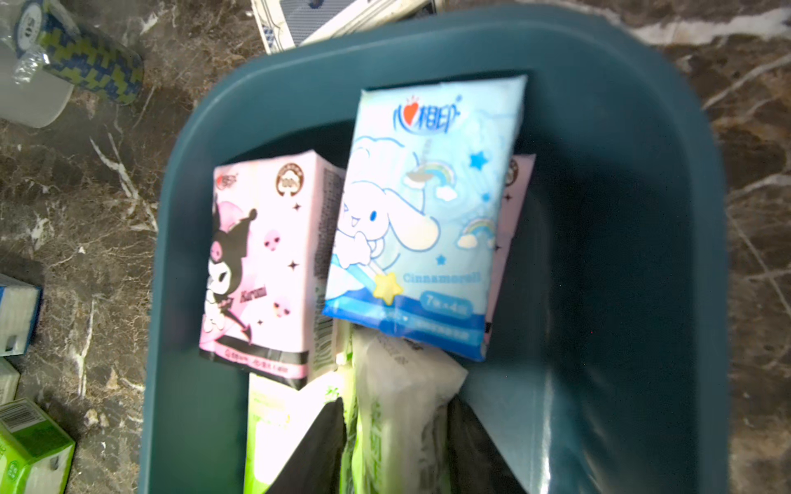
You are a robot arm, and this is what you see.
### If paper is unrolled rightward across the image from beyond both, which of the green pocket tissue pack seen at (398, 397) or the pink cartoon pack seen at (260, 264) vanishes under it second?
the green pocket tissue pack

### If the wrist rolled 180 degrees so the camera is upside down, would the pink cartoon pack seen at (260, 264) show up to the left or right of the green pocket tissue pack seen at (398, 397)?
right

### If y grows downward from the top of the photo, does the pink cartoon pack seen at (260, 264) have a smaller y than the green pocket tissue pack seen at (398, 397)?
yes

### With y measured upward from the image's bottom edge, is the y of the green pocket tissue pack seen at (398, 397) greater than the y of the blue cartoon pack seen at (423, 214)?
no

